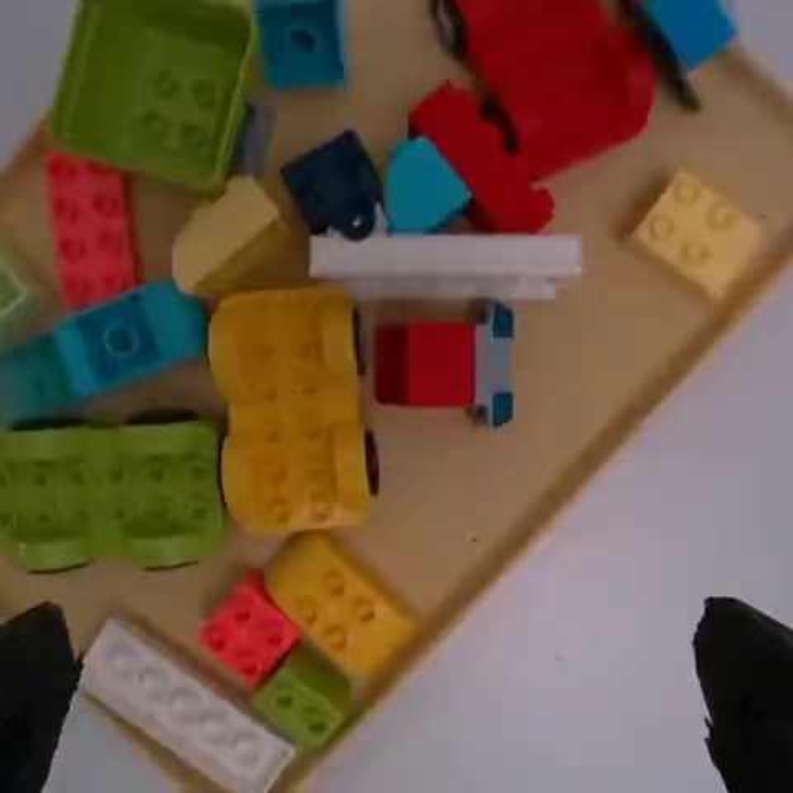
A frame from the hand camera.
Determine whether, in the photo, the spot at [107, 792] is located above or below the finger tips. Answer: Below
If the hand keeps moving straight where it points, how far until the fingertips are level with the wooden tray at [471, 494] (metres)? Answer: 0.159 m
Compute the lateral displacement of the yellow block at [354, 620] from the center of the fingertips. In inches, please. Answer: Left 0.5 in
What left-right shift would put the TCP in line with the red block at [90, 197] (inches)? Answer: Left 4.8 in
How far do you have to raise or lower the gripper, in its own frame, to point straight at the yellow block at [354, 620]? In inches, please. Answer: Down 4.8 in
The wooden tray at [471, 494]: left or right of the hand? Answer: Right
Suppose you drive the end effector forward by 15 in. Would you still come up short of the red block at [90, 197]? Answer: Nope
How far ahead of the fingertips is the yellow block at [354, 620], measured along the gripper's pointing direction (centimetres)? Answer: 12.5 cm
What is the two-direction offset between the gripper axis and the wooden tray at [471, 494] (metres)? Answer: Right 0.037 m and down 0.083 m
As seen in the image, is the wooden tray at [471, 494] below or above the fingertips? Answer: Above
